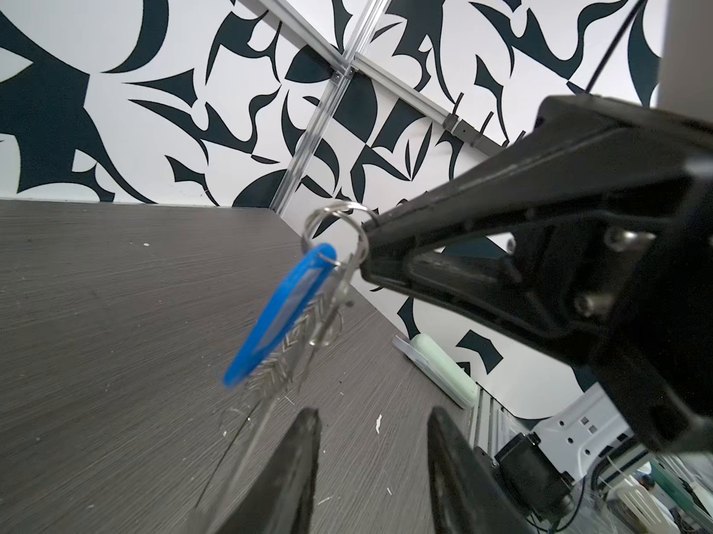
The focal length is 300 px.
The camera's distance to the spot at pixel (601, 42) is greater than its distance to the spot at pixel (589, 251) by 47 centimetres.
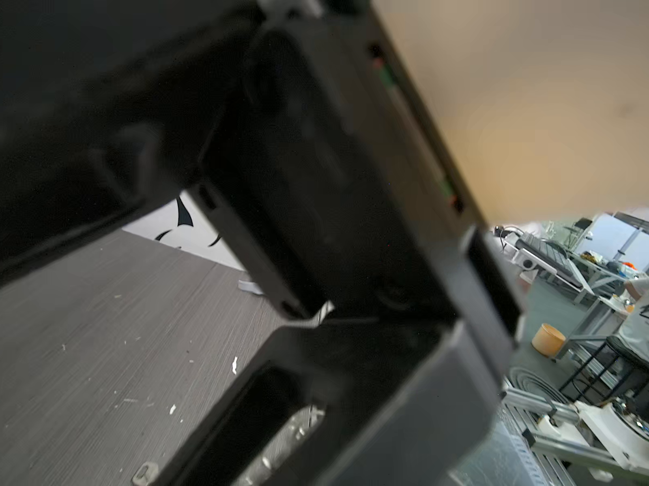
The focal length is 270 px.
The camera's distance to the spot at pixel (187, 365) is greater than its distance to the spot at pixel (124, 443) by 11 centimetres.
